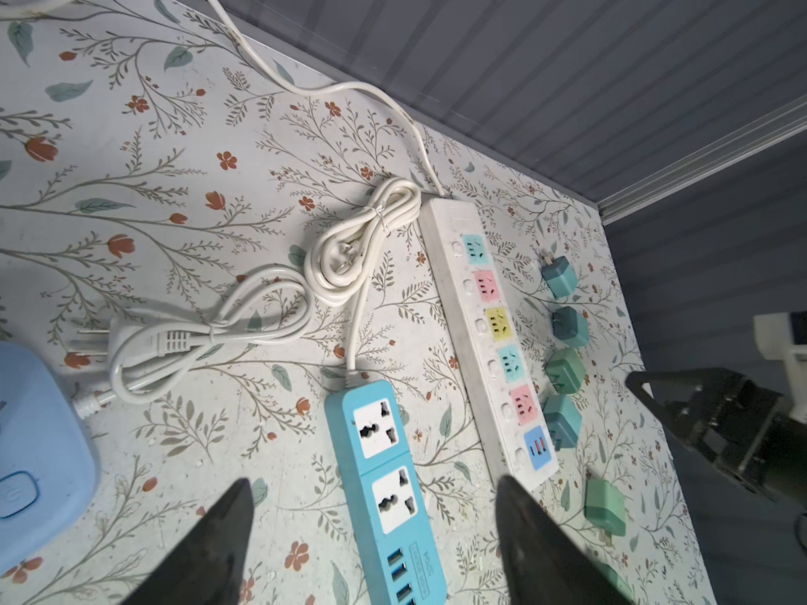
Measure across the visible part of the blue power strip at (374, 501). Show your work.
Real size ≈ 5.7 cm
Edges: (348, 508), (420, 490)
Size in the image = √((420 - 348)² + (508 - 490)²) = 74 px
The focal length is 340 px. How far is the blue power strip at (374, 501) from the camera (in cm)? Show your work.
Distance = focal length × real size / size in the image = 340 × 5.7 / 74 = 26.2 cm
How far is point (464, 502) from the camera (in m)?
0.322
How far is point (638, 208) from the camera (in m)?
0.723
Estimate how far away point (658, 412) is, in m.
0.305
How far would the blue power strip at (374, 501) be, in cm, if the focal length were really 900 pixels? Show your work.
Distance = focal length × real size / size in the image = 900 × 5.7 / 74 = 69.3 cm
